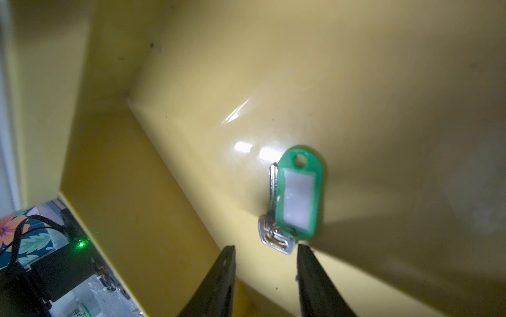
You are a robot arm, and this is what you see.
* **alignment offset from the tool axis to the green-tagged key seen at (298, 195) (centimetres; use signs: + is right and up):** [+1.9, +3.0]
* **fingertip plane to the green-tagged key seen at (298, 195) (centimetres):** 1.0
